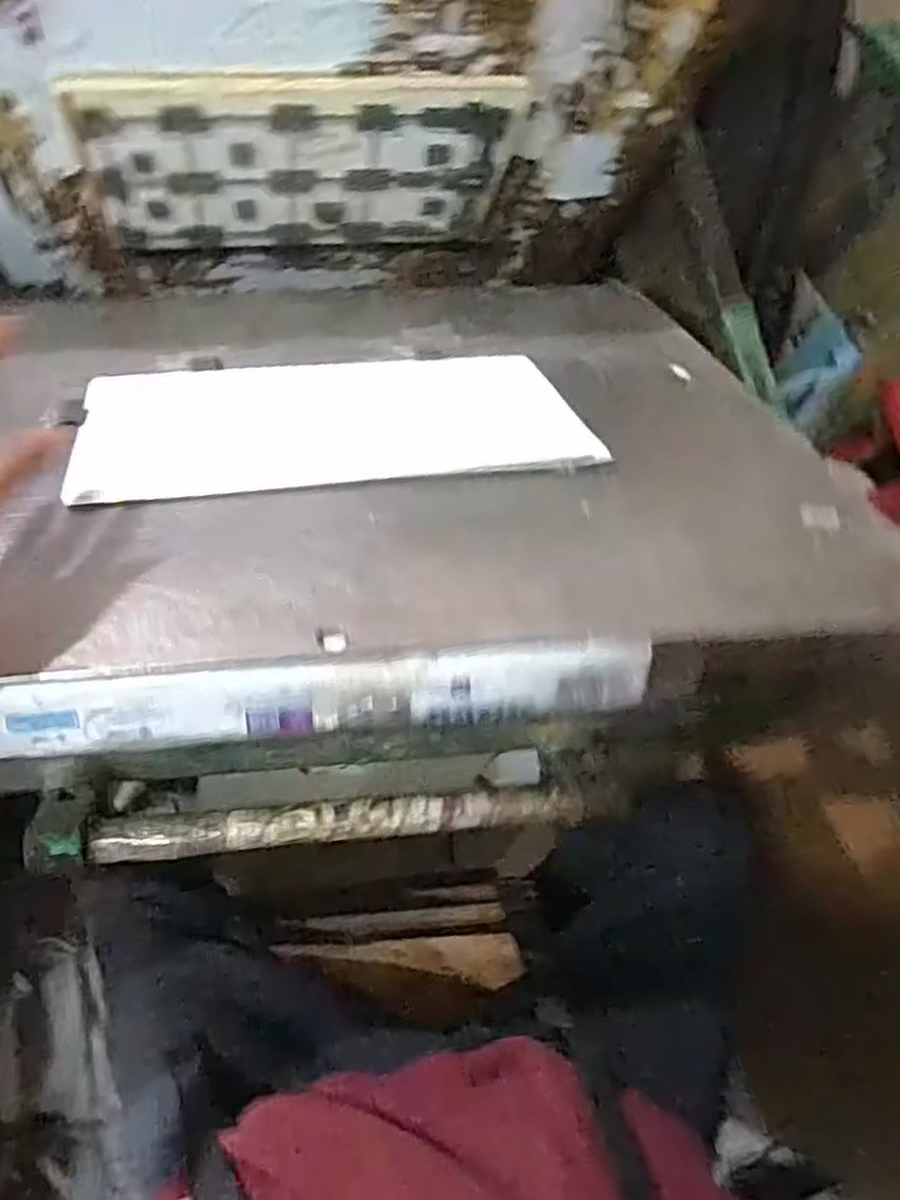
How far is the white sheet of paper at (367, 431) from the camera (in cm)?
57.9
